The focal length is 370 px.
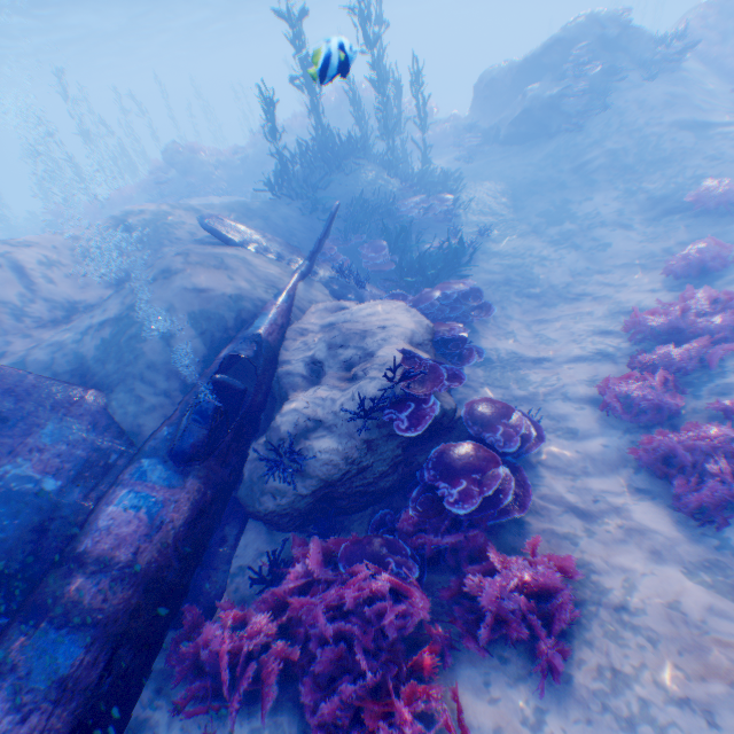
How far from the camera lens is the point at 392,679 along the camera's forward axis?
3.77m

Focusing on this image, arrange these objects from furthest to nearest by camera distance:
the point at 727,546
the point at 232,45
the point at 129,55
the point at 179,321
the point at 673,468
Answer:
the point at 232,45 > the point at 129,55 > the point at 179,321 > the point at 673,468 > the point at 727,546

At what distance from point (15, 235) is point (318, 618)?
116 ft

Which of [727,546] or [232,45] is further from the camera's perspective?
[232,45]

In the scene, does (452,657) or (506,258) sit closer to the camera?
(452,657)

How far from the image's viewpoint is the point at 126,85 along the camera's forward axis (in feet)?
219

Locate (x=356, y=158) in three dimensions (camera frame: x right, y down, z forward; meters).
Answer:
(-0.42, -7.98, 14.06)

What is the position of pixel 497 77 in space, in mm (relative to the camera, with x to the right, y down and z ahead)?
(6201, -13796, 17484)

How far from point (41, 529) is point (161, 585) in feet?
6.56

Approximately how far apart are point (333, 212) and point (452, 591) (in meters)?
8.17

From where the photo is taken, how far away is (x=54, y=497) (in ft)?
15.8

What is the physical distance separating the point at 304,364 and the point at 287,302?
164 cm

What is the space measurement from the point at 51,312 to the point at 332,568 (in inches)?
322

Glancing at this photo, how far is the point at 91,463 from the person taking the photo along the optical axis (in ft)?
17.3

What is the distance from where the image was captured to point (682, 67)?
15.1 m

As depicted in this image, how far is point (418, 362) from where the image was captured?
5.57m

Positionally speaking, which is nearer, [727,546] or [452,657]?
[452,657]

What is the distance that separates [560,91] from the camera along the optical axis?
1434 cm

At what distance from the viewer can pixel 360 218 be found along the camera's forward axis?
40.5ft

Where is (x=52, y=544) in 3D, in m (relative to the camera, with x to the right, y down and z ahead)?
(-3.87, 2.18, 4.52)

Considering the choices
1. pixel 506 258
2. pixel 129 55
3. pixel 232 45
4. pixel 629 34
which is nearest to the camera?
pixel 506 258

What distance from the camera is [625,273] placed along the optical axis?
10.4m

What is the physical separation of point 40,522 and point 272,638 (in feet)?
10.7
